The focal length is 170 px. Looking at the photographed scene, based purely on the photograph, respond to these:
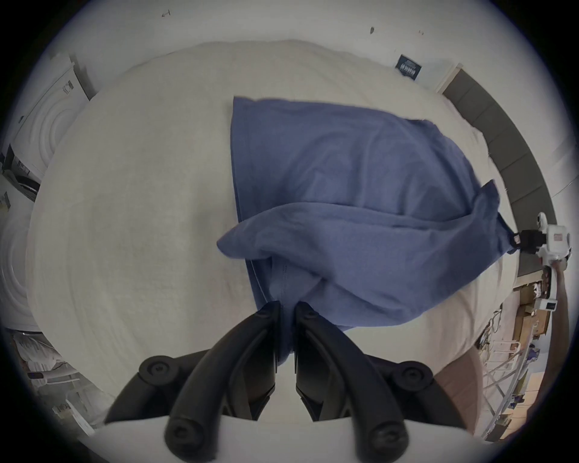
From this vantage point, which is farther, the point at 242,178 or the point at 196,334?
the point at 242,178

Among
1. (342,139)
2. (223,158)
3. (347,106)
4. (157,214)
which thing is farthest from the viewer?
(347,106)

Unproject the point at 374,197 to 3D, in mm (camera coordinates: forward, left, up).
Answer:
(202, -110, 45)

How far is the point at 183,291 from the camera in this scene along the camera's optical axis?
0.148 meters

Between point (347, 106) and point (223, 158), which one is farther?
point (347, 106)

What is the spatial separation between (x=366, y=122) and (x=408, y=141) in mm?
97

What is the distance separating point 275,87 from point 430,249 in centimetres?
37.6

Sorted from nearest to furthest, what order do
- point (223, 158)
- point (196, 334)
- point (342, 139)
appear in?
point (196, 334) < point (223, 158) < point (342, 139)

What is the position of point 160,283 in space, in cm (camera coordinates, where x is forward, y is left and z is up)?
(14.5, 13.9, -5.5)

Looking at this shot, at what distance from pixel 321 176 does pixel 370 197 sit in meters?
0.069

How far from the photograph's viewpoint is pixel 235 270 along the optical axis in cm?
16.2

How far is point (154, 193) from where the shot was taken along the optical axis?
167 millimetres

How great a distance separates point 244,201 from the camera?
0.589 feet

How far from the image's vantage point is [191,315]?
0.143 m

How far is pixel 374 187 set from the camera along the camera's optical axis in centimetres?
20.7

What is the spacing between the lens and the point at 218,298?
15.2cm

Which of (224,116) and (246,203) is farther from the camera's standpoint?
(224,116)

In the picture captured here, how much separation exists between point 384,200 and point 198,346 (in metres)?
0.282

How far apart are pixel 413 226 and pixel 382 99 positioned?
1.123ft

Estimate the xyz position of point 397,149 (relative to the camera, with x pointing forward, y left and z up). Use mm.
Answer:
(239, -190, 146)

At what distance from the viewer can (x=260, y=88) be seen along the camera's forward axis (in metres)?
0.243

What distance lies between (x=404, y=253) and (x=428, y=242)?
0.158ft

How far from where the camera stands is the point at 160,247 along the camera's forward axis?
0.154 meters
